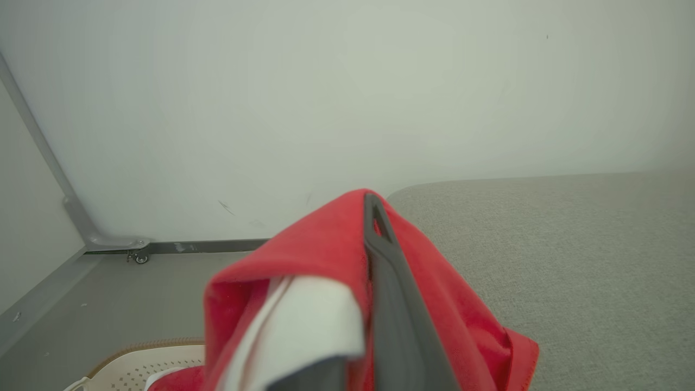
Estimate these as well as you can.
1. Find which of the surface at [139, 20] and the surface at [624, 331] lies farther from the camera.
The farther one is the surface at [139, 20].
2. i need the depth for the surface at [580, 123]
686 mm.
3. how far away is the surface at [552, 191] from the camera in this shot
Around 433 mm.
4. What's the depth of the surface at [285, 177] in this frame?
The depth is 784 mm.
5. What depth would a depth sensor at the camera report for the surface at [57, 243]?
Depth: 762 mm.
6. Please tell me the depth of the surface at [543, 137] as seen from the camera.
Around 707 mm.
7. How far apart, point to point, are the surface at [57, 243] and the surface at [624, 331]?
Somewhere around 1227 mm.
